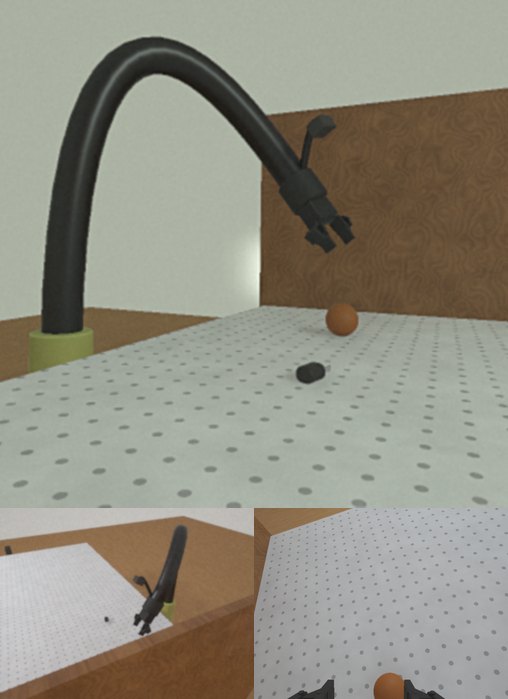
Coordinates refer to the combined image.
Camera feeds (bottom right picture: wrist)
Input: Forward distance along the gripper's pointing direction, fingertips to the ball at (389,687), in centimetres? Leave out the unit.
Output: 8.4
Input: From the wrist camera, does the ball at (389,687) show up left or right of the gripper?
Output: right
